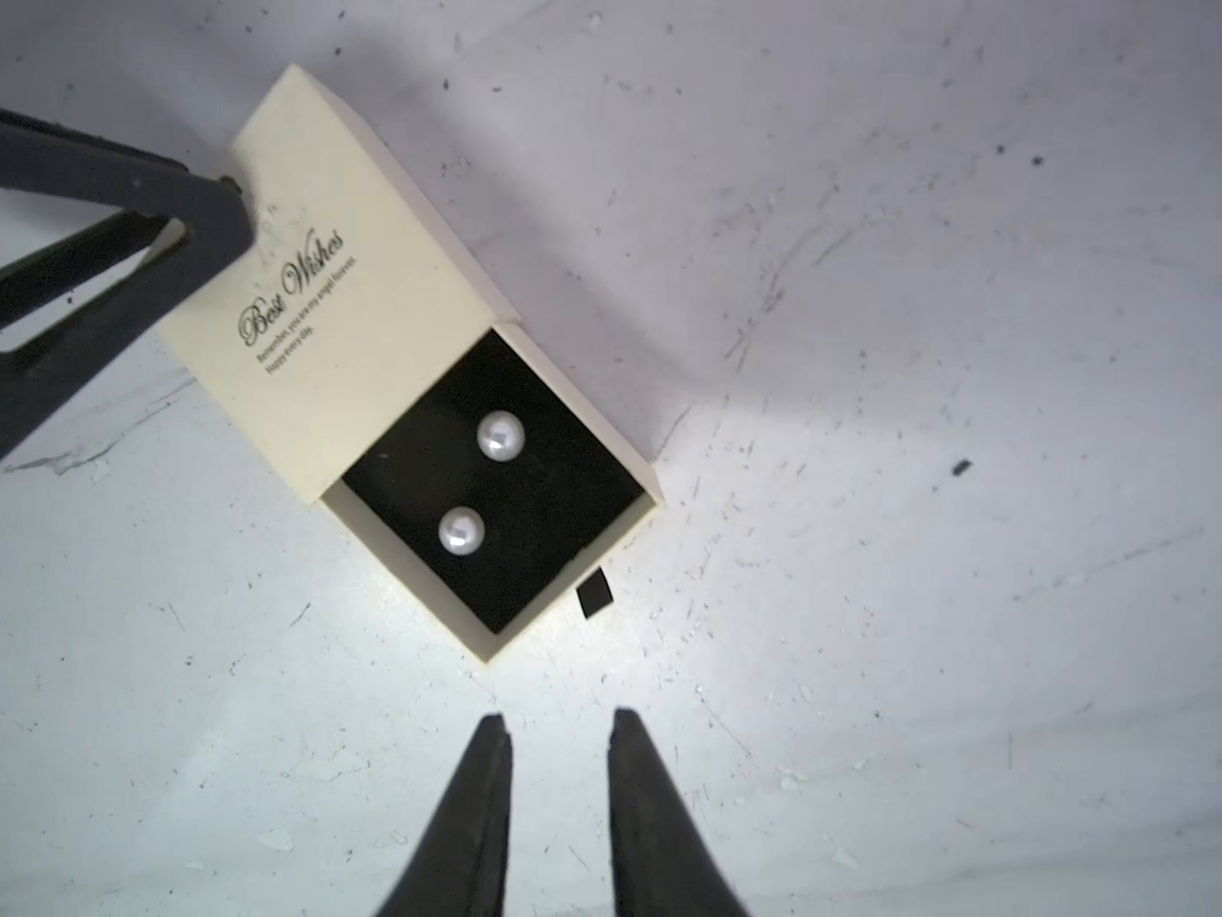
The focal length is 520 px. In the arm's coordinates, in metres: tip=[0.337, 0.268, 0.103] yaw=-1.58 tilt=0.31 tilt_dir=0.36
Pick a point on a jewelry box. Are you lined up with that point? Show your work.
Jewelry box: at (324, 318)
Going straight down, the gripper lands at: (582, 587)
Gap right in the picture ≈ -0.072 m
Gap up in the picture ≈ 0.074 m
Picture right, in the arm's axes = (cos(yaw), sin(yaw)) = (cos(-1.58), sin(-1.58)) = (-0.009, -1.000)
Picture up, in the arm's axes = (-sin(yaw), cos(yaw)) = (1.000, -0.009)
Move = gap right * picture right + gap up * picture up = -0.072 * (-0.009, -1.000) + 0.074 * (1.000, -0.009) = (0.075, 0.071) m
Goal = tip + move = (0.337, 0.268) + (0.075, 0.071) = (0.412, 0.339) m
Distance to move = sqrt(0.075^2 + 0.071^2) = 0.103 m
Lined up (within 0.02 m)? 0.103 >= 0.02, so no
